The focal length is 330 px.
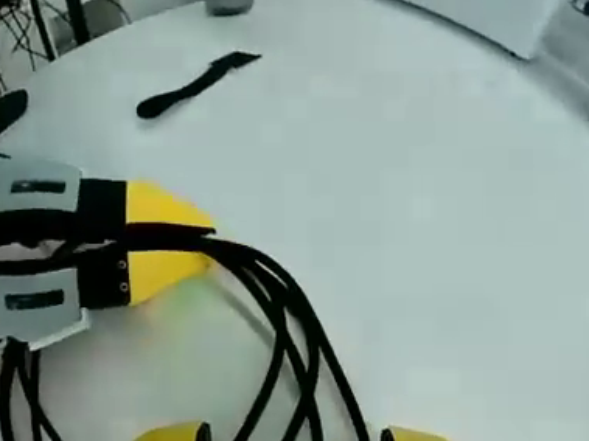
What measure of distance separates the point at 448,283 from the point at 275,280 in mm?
90

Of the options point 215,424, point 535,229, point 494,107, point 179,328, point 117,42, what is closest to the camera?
point 215,424

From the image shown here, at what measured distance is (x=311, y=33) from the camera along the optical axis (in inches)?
14.11

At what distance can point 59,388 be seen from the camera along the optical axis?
0.365ft

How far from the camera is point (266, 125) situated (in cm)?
22.8

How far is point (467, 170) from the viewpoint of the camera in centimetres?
21.7

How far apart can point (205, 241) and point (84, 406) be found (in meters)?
0.098

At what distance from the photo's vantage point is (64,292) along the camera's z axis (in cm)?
10.2

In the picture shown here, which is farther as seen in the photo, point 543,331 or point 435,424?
point 543,331

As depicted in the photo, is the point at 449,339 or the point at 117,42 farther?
the point at 117,42

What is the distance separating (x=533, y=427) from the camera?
0.354 feet

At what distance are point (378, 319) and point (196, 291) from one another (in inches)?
3.40

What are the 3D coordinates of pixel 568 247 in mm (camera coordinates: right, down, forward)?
(203, 11, 182)

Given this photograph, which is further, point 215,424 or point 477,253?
point 477,253

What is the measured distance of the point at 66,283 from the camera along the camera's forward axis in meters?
0.103

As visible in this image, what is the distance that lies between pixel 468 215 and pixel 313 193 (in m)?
0.100

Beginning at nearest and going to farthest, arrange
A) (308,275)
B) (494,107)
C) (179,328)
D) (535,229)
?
(179,328)
(308,275)
(535,229)
(494,107)

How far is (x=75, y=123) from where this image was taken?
0.775 ft

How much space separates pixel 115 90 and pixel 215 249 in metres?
0.229

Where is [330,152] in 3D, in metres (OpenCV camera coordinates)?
(0.023, -0.045, 0.212)

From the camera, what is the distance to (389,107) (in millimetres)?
257

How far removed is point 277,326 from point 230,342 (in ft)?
0.072

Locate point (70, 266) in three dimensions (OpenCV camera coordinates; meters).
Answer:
(-0.089, 0.015, 0.108)
